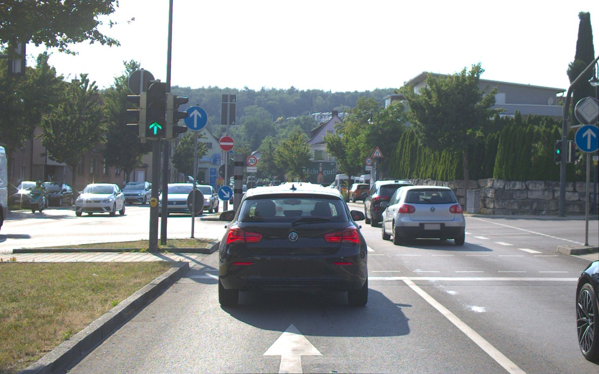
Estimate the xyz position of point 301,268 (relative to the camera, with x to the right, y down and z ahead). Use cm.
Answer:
(5, 91, 1159)

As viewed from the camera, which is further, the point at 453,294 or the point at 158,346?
the point at 453,294

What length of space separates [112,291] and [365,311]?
3.43 metres

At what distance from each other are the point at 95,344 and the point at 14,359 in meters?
1.14

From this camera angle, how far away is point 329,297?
1232 centimetres

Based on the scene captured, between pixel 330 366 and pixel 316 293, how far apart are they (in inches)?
114

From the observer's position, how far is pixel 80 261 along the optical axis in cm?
1958

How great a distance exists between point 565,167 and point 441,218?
26079 mm

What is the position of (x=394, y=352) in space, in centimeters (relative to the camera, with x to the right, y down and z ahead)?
(87, 150, 955)

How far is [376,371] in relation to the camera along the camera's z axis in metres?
8.74

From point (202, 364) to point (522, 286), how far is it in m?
8.16

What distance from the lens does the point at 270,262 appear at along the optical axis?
11.6m

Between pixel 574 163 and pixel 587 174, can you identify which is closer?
pixel 574 163

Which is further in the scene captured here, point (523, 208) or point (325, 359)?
point (523, 208)

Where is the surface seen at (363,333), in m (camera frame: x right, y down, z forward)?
(0.66, 1.49, 10.68)

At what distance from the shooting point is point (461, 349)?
9.73 metres

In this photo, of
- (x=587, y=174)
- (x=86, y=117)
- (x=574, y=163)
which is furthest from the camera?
(x=86, y=117)

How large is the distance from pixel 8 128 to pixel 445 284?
1679 inches

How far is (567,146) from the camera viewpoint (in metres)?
46.1

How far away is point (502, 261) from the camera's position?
2091 cm

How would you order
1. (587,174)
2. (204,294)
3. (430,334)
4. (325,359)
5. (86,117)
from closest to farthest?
(325,359) → (430,334) → (204,294) → (587,174) → (86,117)

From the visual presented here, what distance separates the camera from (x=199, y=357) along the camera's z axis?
9243 millimetres

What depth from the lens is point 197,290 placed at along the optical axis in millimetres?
14694
